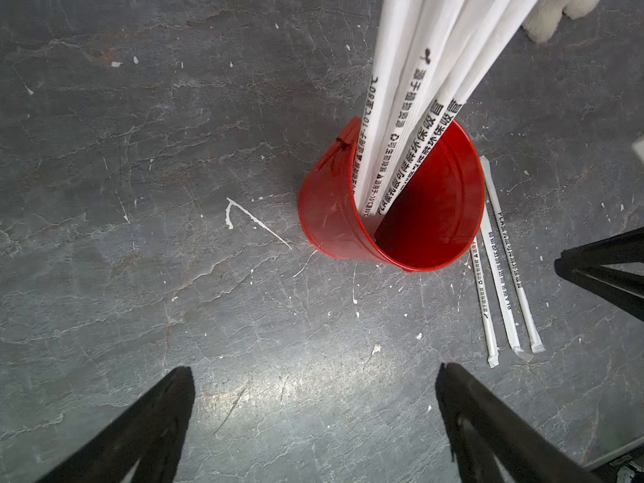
The range from the camera to the spot at x=614, y=139 is 416 millimeters.
The front-to-back separation from the spot at x=549, y=451 back to the spot at x=233, y=242 is 166 millimeters.
Between the spot at x=116, y=267 and the spot at x=233, y=242, the distance is 86 millimeters.
